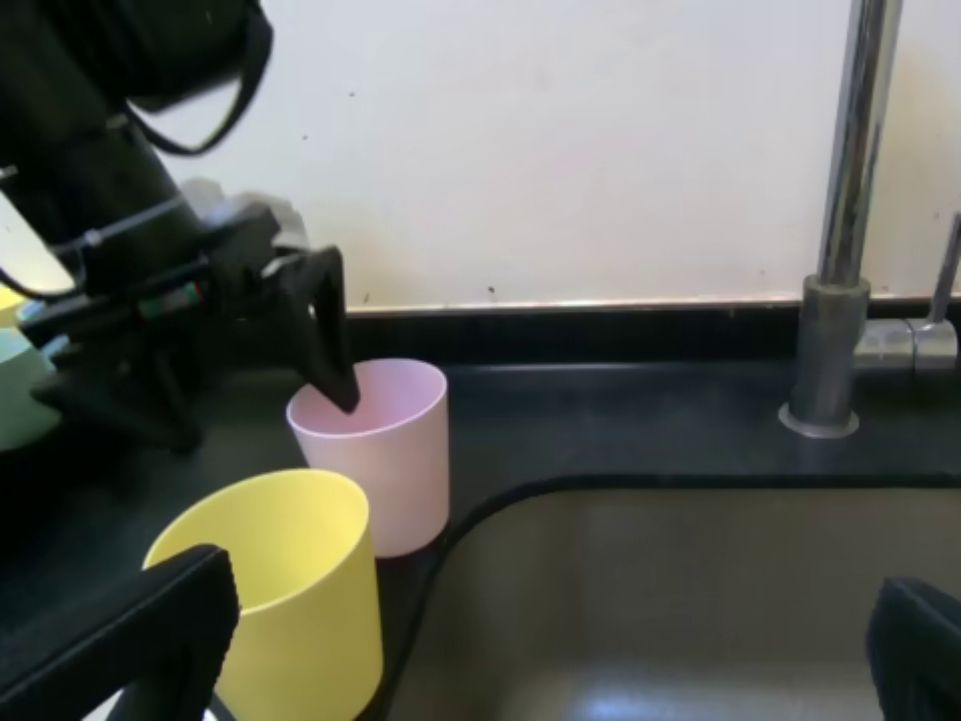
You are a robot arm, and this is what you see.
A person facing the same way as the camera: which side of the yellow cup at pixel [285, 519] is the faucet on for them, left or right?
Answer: right
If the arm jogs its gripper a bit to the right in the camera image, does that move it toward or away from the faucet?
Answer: toward
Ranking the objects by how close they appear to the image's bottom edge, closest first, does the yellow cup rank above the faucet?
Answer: yes
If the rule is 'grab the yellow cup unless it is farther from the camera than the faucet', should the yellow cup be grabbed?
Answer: yes
